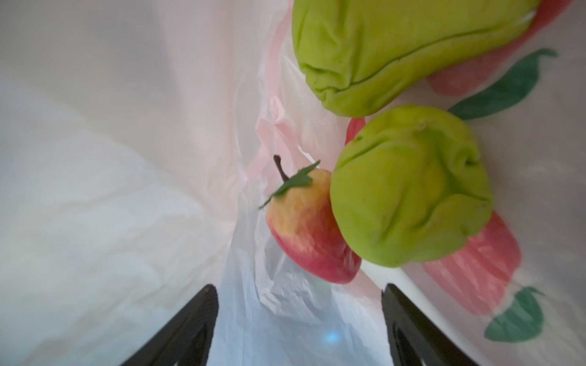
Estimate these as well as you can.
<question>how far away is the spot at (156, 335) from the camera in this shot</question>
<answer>67 millimeters.</answer>
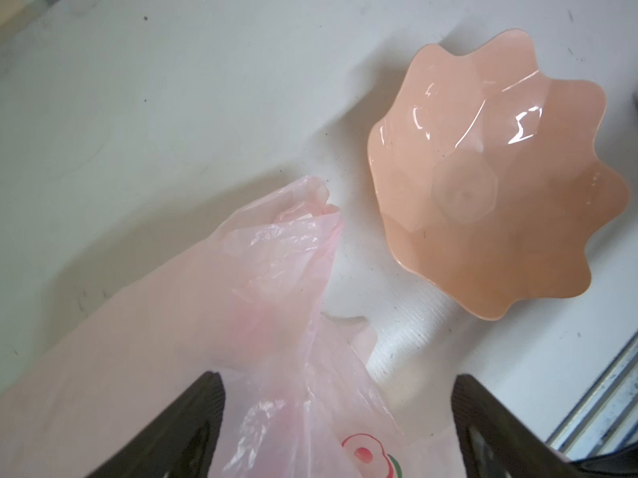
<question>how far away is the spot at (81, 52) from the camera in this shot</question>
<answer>309 millimeters.</answer>
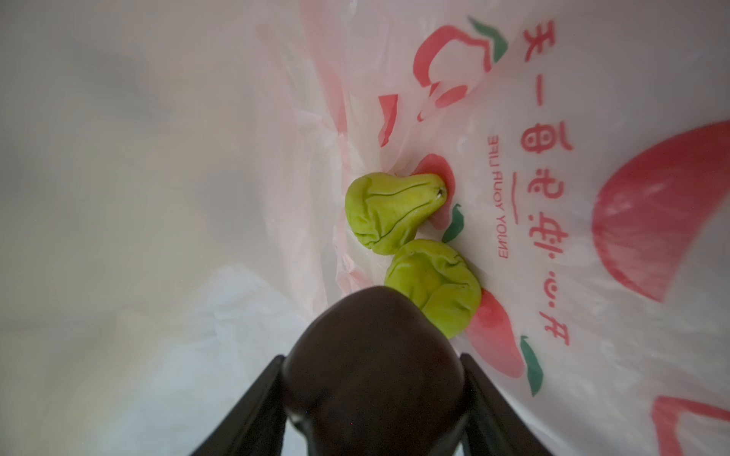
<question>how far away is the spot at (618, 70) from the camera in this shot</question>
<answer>84 millimeters.</answer>
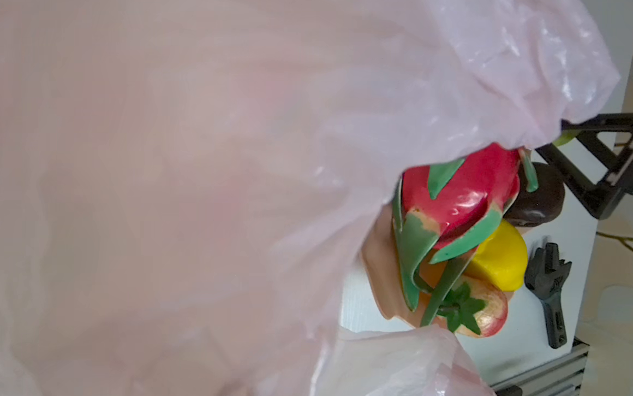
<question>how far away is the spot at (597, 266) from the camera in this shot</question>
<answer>735 millimeters.</answer>
